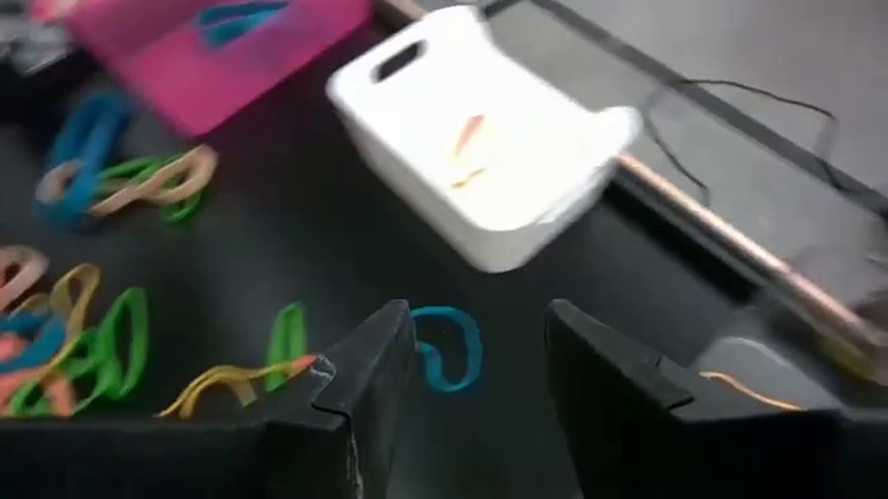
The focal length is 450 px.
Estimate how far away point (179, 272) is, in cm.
36.6
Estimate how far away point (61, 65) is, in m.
0.483
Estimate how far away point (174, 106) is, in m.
0.395
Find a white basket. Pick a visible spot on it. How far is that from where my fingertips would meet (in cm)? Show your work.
Where the fingertips would meet: at (486, 323), depth ≈ 10.9 cm
White basket: at (501, 189), depth ≈ 37.3 cm
Ahead = object depth - fingertip depth = 37.3 - 10.9 = 26.4 cm
Right of the fingertips ≈ 3.8 cm
Down from the fingertips ≈ -6.5 cm
Distance = √(ahead² + right² + down²) = √(26.4² + 3.8² + (-6.5)²) = 27.5 cm
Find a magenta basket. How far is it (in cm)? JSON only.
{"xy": [199, 82], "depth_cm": 39.4}
